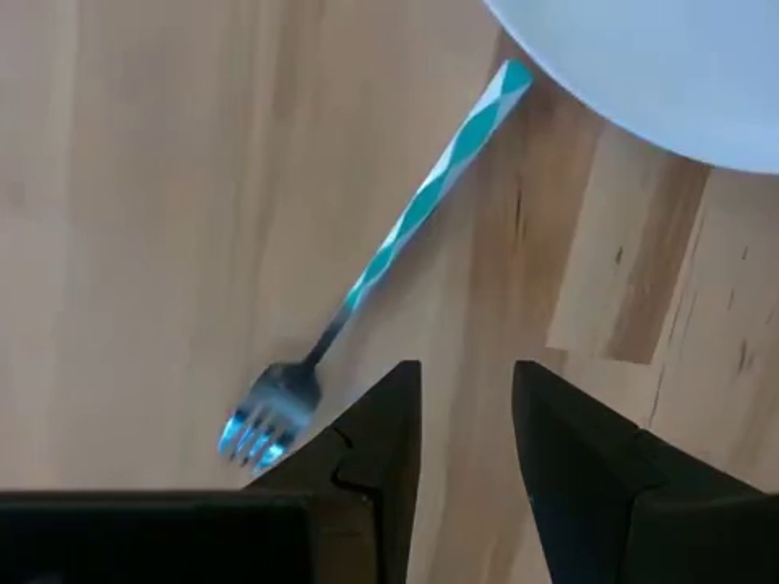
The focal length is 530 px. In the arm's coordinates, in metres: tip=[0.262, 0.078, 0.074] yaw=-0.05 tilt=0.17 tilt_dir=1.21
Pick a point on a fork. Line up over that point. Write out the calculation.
Fork: at (377, 276)
Going straight down, the gripper lands at: (444, 303)
Gap right in the image ~ -0.025 m
Gap up in the image ~ 0.012 m
Image right, in the arm's axes = (cos(yaw), sin(yaw)) = (cos(-0.05), sin(-0.05)) = (0.999, -0.050)
Image up, in the arm's axes = (-sin(yaw), cos(yaw)) = (0.050, 0.999)
Move = gap right * image right + gap up * image up = -0.025 * (0.999, -0.050) + 0.012 * (0.050, 0.999) = (-0.024, 0.013) m
New position = tip + move = (0.262, 0.078) + (-0.024, 0.013) = (0.238, 0.091) m
Length of the move = sqrt((-0.024)**2 + 0.013**2) = 0.027 m
Lined up already (within 0.02 m)? 0.027 >= 0.02, so no
